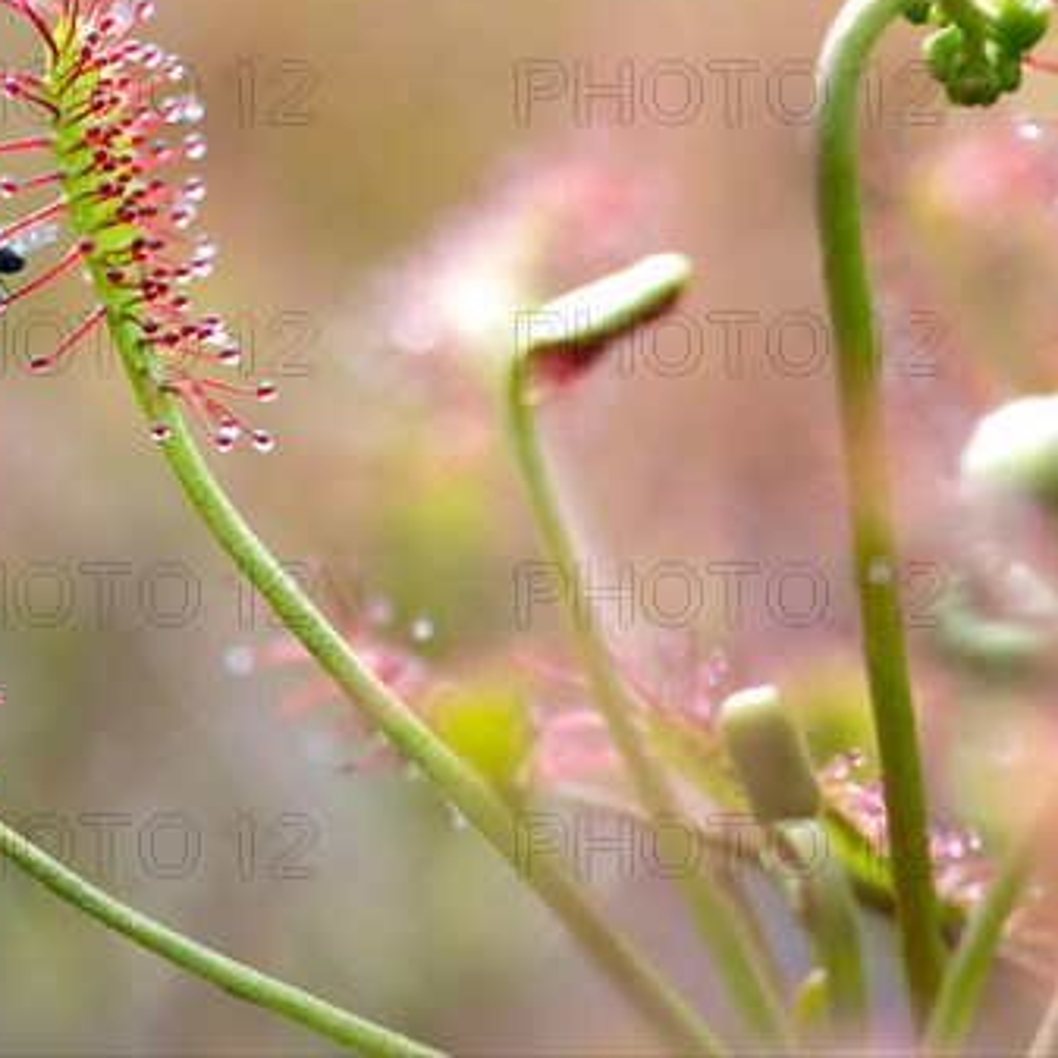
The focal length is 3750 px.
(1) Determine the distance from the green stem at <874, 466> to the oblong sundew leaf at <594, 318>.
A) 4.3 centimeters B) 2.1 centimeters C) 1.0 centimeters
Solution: C
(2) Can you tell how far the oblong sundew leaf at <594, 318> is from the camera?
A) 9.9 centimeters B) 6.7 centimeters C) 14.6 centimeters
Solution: A
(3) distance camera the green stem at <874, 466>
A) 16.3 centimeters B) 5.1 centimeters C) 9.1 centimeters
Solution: C
